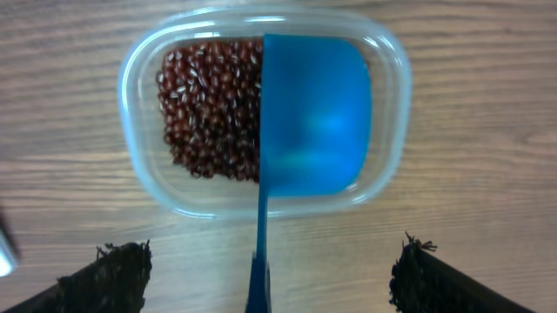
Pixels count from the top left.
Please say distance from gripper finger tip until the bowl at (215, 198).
16.9cm

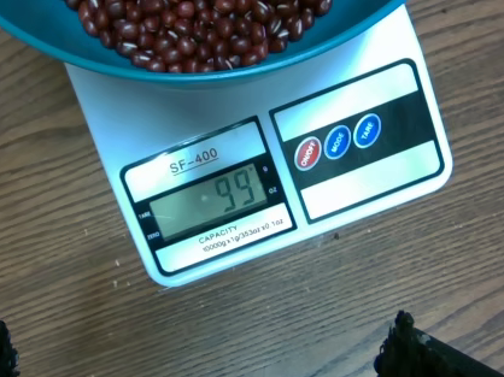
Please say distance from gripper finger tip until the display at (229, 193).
9.6cm

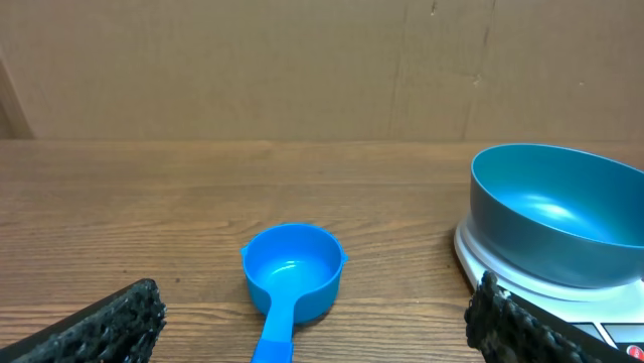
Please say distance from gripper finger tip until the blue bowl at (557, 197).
36.9cm

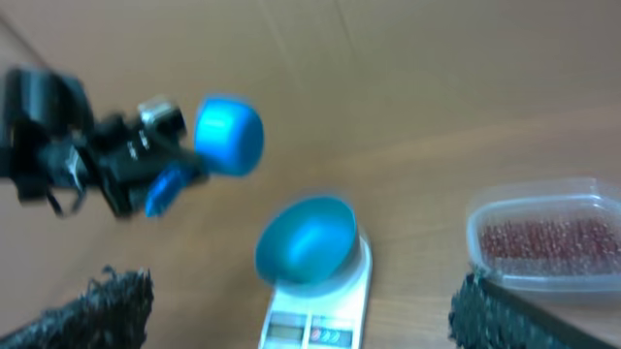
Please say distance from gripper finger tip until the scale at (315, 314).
39.9cm

